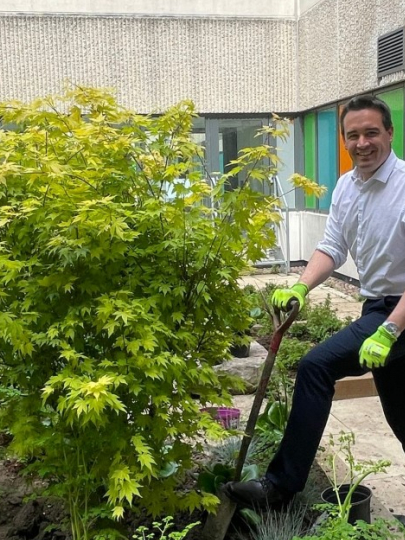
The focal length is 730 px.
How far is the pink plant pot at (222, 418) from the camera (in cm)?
393.9
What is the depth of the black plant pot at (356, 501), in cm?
298.0
